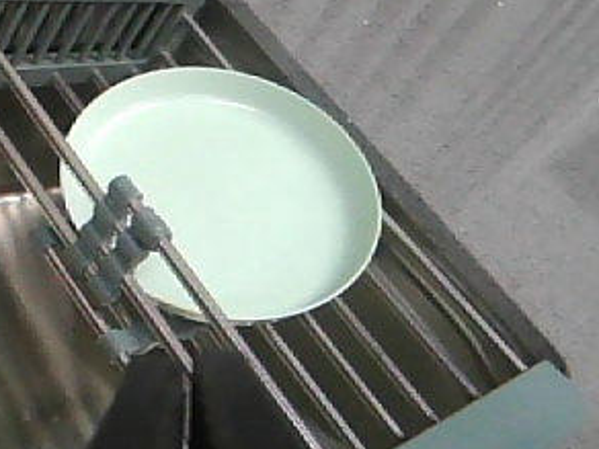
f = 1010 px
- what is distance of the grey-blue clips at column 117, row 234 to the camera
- It's 49.1 cm away.
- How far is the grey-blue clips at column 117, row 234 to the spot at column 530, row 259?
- Around 27.9 cm.
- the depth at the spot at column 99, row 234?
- Approximately 49.3 cm.
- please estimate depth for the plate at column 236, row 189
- 59.5 cm or so.
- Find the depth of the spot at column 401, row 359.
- Around 58.6 cm.
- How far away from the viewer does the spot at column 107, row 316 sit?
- I'd say 57.3 cm.
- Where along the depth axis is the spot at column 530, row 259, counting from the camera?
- I'd estimate 65.0 cm.
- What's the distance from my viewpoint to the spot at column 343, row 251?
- Roughly 58.0 cm.
